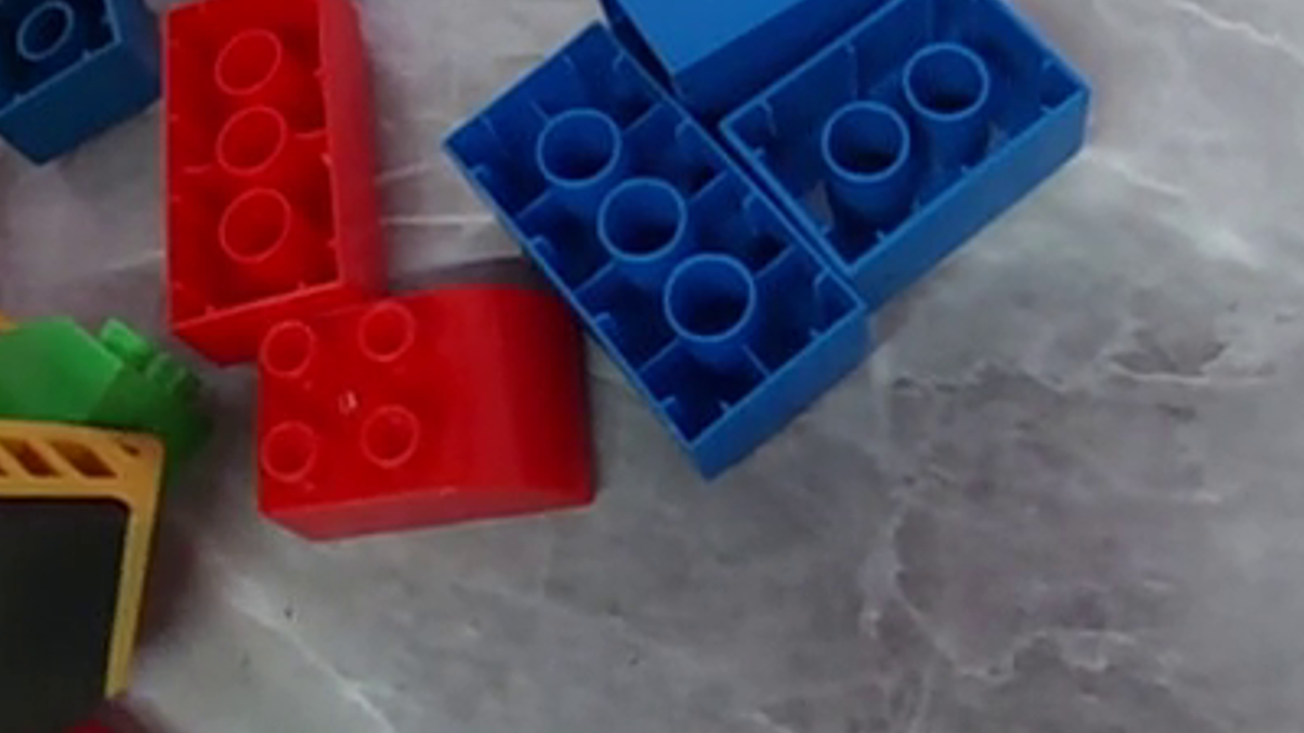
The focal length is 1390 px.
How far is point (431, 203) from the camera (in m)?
0.24
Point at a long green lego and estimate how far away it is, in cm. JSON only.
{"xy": [47, 373], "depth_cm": 20.7}
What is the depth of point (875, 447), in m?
0.20
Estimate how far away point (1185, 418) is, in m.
0.18
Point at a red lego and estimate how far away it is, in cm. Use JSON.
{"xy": [435, 405], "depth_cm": 20.2}
